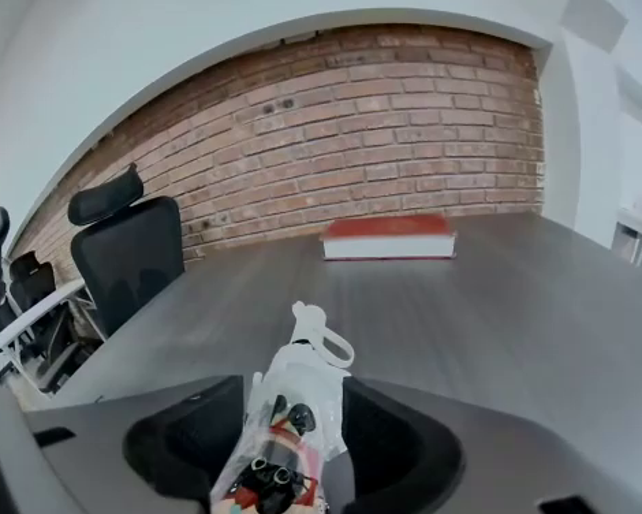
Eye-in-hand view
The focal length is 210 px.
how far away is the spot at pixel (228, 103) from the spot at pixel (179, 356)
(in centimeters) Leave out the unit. 85.1
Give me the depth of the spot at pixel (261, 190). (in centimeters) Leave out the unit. 77.5
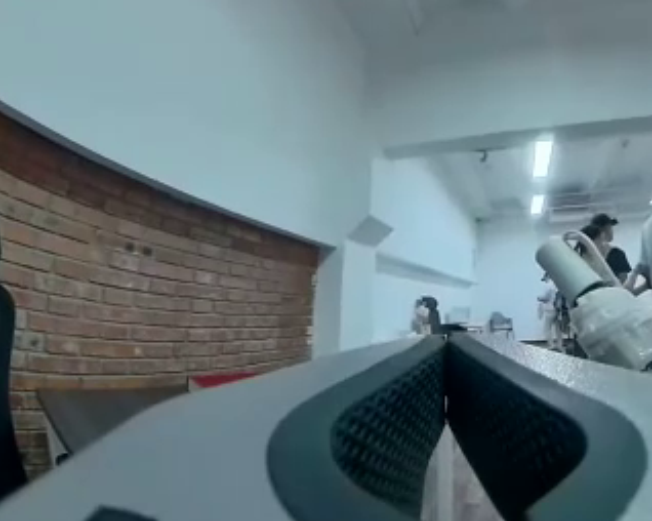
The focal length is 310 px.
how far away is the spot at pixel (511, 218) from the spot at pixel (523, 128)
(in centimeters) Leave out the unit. 431.4
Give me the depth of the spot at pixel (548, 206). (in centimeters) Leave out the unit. 458.4
